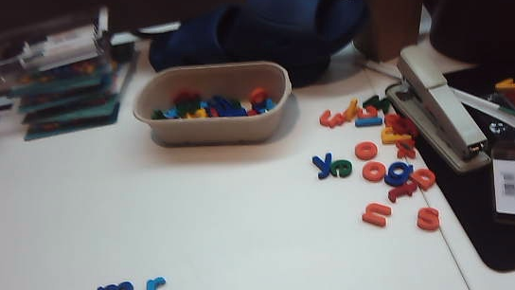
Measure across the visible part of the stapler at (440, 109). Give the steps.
Real size: about 5.2 cm
Edge pixels: (418, 127), (456, 98)
Size in pixels = sqrt((456 - 418)^2 + (127 - 98)^2) = 48 px
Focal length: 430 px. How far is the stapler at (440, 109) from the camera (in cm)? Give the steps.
Depth = focal length * real size / size in pixels = 430 * 5.2 / 48 = 46.6 cm
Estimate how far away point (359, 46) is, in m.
0.611
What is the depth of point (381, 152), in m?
0.478
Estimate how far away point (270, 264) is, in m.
0.401
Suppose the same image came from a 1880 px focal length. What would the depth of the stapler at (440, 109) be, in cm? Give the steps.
Depth = focal length * real size / size in pixels = 1880 * 5.2 / 48 = 203.7 cm
